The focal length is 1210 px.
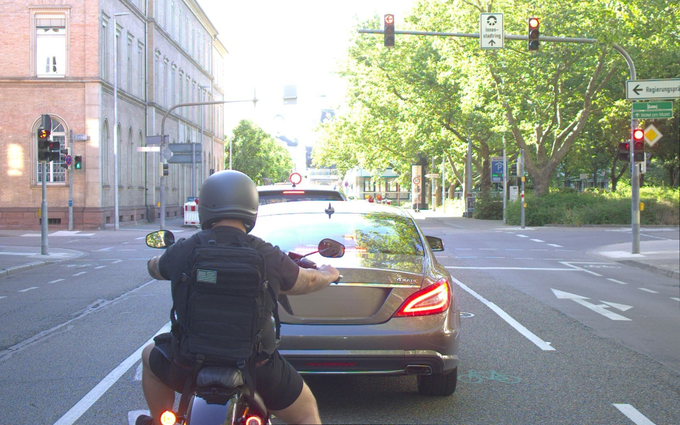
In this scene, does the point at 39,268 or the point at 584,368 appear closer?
the point at 584,368

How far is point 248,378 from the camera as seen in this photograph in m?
4.79

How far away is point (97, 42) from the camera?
48.2 metres

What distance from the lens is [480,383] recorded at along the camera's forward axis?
31.8 feet

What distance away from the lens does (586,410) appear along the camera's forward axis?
8651mm

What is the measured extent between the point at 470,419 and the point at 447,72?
62010 millimetres

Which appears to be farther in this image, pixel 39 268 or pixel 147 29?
pixel 147 29

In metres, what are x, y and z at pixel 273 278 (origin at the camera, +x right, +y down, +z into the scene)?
(-0.27, 0.29, 5.05)

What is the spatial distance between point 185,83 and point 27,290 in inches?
2018

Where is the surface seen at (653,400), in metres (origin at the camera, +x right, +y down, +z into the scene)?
(2.38, 1.44, 9.14)

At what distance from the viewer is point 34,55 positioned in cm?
4833

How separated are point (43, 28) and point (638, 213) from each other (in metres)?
25.9

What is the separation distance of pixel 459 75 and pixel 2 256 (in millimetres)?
36025

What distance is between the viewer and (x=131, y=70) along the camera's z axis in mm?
53842

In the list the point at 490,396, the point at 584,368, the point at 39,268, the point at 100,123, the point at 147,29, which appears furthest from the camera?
the point at 147,29

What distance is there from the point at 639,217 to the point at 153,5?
25527 mm

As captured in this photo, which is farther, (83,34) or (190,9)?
(190,9)

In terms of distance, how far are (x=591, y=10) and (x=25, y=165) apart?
23.6 meters

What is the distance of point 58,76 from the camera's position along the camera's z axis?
48.5 m

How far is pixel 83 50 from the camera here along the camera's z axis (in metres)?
48.3

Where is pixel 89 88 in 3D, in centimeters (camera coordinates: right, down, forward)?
(-988, -473, 4832)

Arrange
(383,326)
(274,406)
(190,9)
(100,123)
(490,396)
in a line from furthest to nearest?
(190,9), (100,123), (490,396), (383,326), (274,406)

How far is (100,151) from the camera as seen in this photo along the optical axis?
48.3 metres
